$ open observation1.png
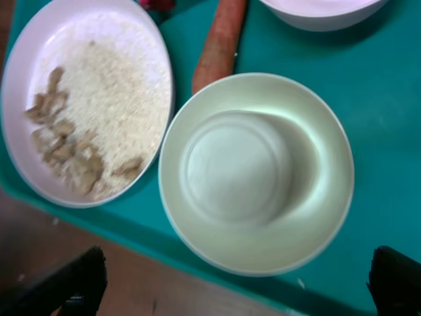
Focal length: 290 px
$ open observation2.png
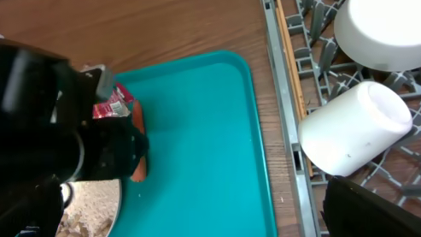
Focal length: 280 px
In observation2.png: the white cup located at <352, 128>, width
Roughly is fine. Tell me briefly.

Looks like 7 cm.

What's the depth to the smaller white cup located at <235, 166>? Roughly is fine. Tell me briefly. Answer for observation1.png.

Approximately 13 cm.

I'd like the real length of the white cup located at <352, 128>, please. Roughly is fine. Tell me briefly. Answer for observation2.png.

About 10 cm, I think.

